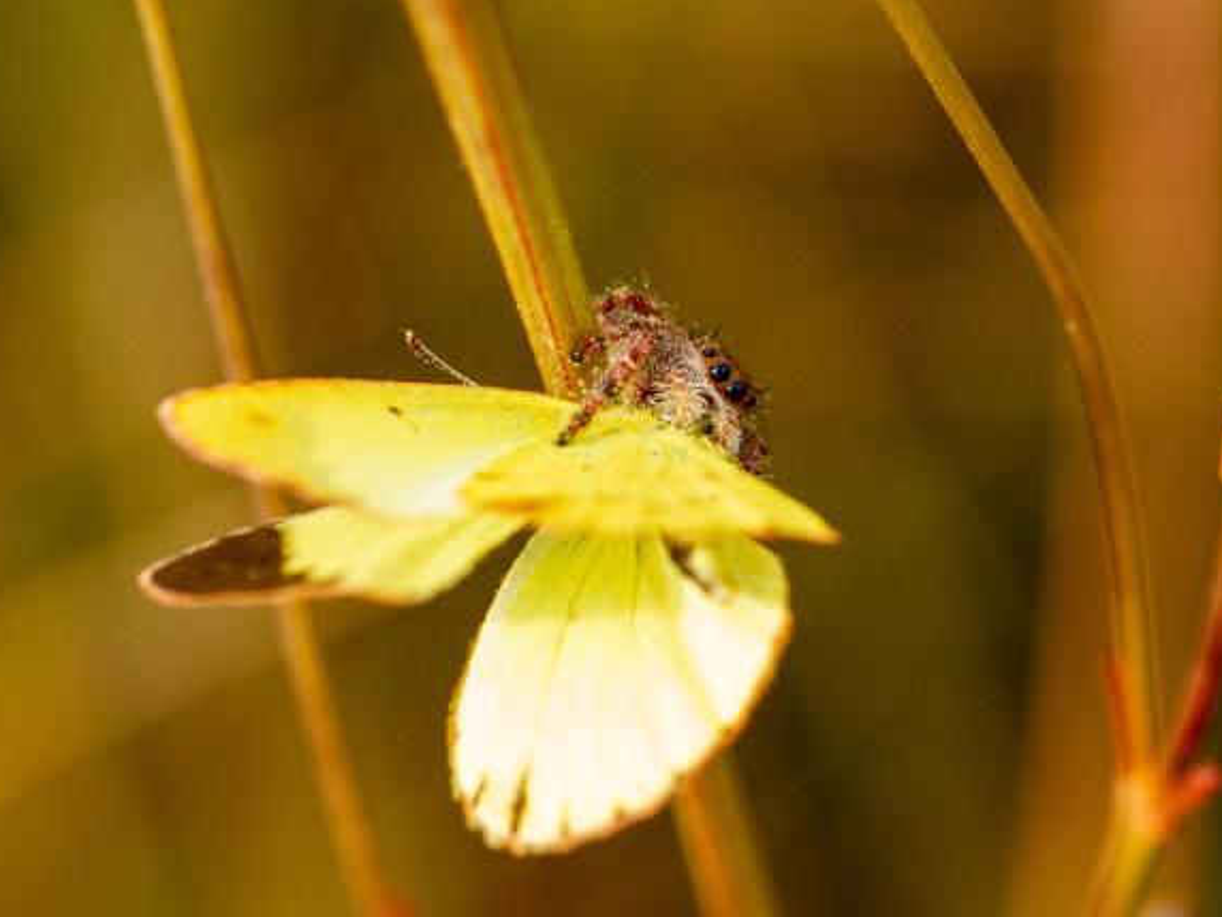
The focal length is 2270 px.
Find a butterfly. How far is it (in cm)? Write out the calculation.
Location: (565, 614)
Opposite edges: (161, 409), (763, 685)
Size in the image = √((763 − 161)² + (685 − 409)²) = 662 px
Physical size ≈ 2.0 cm
Distance from the camera = focal length × physical size / size in the image = 2270 × 2.0 / 662 = 6.9 cm
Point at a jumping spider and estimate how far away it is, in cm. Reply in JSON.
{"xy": [669, 377], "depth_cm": 7.5}
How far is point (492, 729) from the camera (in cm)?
7.0
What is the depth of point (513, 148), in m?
0.07
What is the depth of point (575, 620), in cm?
7.1
